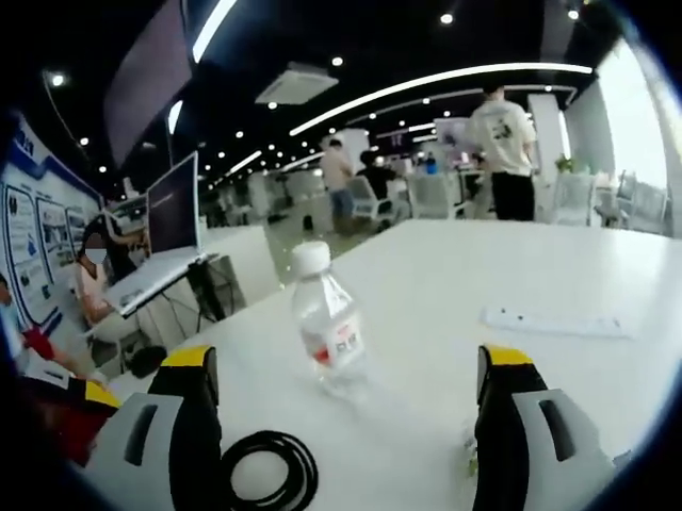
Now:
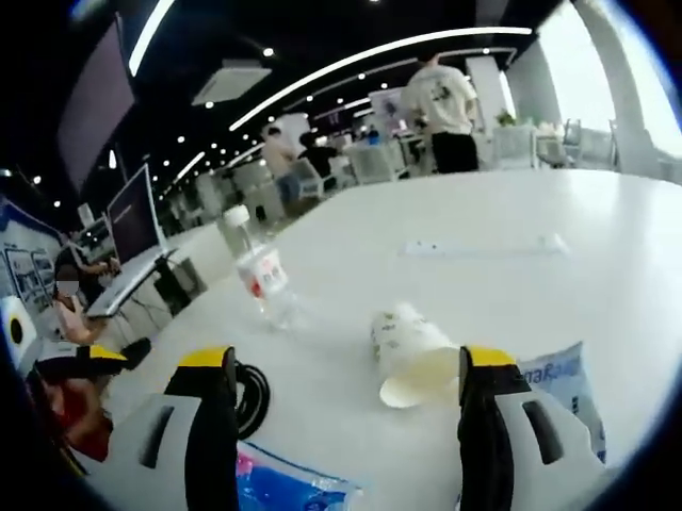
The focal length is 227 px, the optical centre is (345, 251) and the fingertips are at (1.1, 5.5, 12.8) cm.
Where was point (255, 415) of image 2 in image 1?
[297, 504]
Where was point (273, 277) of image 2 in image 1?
[348, 346]
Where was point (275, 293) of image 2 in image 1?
[346, 364]
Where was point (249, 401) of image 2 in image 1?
[290, 487]
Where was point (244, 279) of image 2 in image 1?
[307, 338]
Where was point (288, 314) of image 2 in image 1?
[350, 383]
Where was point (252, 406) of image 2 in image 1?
[293, 491]
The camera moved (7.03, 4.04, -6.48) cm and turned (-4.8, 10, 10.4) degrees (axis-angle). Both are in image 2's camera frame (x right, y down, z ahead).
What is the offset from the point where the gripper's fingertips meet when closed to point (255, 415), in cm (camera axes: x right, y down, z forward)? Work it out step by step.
Same point in image 1: (297, 504)
Lens distortion: too large to triangulate
Depth ≈ 16.7 cm
Right of the camera ≈ -8.9 cm
Down from the camera ≈ 16.3 cm
Offset = (right, down, depth) − fingertips = (-8.9, 16.3, 16.7) − (1.1, 5.5, 12.8) = (-10.0, 10.8, 3.9) cm
Is that point where the fingertips would close? no
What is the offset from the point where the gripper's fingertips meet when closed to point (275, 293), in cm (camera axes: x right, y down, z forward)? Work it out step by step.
Same point in image 1: (346, 364)
Lens distortion: too large to triangulate
Depth ≈ 27.2 cm
Right of the camera ≈ -8.8 cm
Down from the camera ≈ 5.3 cm
Offset = (right, down, depth) − fingertips = (-8.8, 5.3, 27.2) − (1.1, 5.5, 12.8) = (-9.9, -0.2, 14.4) cm
Is that point where the fingertips would close? no
